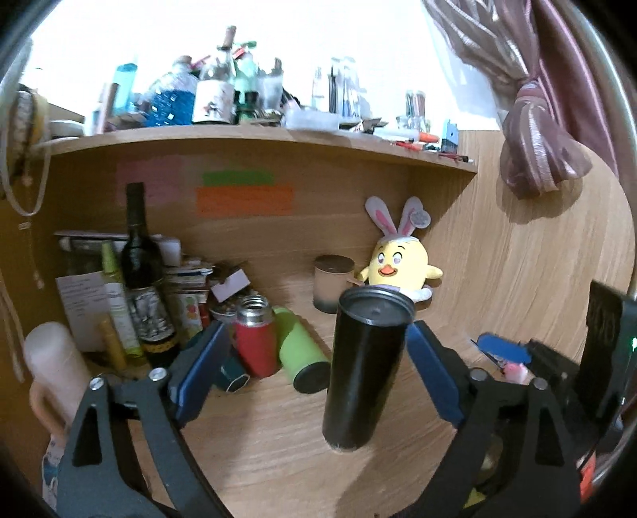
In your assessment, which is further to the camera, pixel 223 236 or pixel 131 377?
pixel 223 236

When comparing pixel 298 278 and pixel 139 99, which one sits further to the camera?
pixel 298 278

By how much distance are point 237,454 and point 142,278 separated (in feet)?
0.830

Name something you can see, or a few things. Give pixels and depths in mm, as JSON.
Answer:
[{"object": "wooden desk", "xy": [259, 438], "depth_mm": 240}, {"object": "red flask", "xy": [255, 339], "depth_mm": 317}, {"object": "tall black cup", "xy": [360, 369], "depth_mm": 174}, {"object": "green bottle", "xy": [301, 353], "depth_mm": 330}, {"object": "cluttered shelf", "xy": [259, 136], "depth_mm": 247}, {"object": "dark wine bottle", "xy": [139, 263], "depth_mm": 259}]

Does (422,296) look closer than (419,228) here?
Yes

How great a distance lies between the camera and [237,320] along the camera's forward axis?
318mm

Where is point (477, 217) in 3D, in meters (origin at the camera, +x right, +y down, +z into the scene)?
(0.337, -0.086, 0.430)

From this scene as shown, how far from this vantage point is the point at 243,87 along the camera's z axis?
0.315 m

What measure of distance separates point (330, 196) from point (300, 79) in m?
0.277

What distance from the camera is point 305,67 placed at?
40.7cm

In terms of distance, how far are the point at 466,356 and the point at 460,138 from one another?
46.6 centimetres

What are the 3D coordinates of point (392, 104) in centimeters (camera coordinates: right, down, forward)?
(20.0, -41.2, 53.8)

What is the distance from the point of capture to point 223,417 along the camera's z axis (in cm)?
26.2

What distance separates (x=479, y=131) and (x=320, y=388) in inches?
22.63

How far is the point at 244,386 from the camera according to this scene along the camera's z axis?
32.5 centimetres

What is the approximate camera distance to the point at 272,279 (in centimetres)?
55.3

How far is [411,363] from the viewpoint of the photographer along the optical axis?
0.393m

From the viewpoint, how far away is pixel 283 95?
13.83 inches
